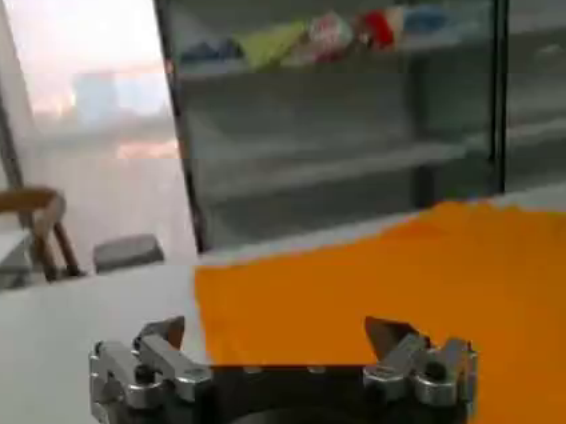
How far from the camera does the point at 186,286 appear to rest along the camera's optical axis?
558mm

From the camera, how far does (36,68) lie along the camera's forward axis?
1.65 metres

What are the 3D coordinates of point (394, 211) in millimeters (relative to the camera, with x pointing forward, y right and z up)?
(1869, 457, 2)

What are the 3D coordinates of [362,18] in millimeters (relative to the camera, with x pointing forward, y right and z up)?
(1329, 231, 575)

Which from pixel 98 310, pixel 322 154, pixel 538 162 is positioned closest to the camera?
pixel 98 310

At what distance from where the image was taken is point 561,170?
185.2cm

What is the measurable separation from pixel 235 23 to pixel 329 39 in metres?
0.46

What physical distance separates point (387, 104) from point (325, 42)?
0.58m

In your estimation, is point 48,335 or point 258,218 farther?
point 258,218

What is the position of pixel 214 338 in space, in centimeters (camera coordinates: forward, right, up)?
(43.3, -6.9, -12.6)

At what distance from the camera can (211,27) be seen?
1560 millimetres

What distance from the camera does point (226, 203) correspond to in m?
1.70

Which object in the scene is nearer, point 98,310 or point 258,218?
point 98,310

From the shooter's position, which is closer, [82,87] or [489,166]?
[489,166]

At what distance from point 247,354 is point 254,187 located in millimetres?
976

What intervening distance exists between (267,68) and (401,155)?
52.9cm

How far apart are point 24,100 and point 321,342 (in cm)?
173.7

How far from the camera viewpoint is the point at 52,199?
1.44 metres

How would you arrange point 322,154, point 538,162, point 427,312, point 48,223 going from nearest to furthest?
point 427,312
point 48,223
point 322,154
point 538,162

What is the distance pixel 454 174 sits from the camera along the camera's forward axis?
1.64m

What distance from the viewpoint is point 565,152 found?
1817 millimetres

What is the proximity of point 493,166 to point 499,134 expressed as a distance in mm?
102

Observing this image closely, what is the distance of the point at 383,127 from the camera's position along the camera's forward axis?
1793 mm
